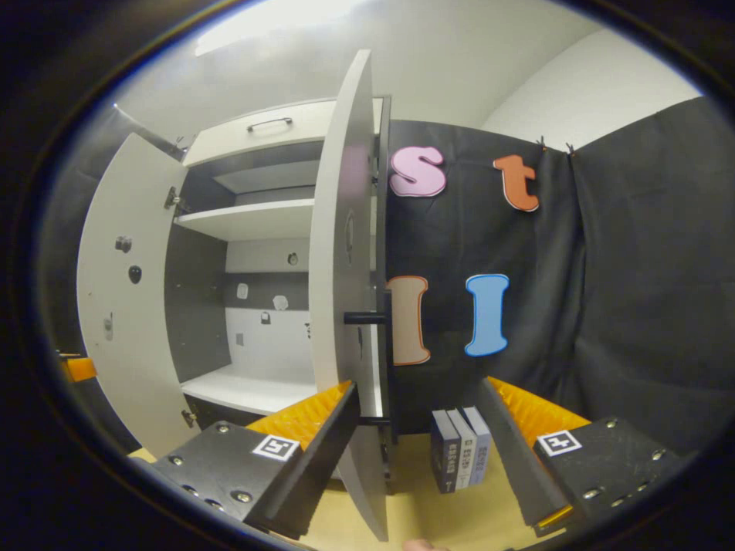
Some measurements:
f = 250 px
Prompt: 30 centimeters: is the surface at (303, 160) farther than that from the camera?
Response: yes

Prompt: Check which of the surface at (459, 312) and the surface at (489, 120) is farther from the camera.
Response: surface at (489, 120)

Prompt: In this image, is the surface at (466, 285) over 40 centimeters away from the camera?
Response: yes

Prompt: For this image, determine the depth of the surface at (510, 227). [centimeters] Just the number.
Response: 78.4

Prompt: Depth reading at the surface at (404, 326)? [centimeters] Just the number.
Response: 81.3

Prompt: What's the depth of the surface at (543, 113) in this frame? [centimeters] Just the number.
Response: 89.1

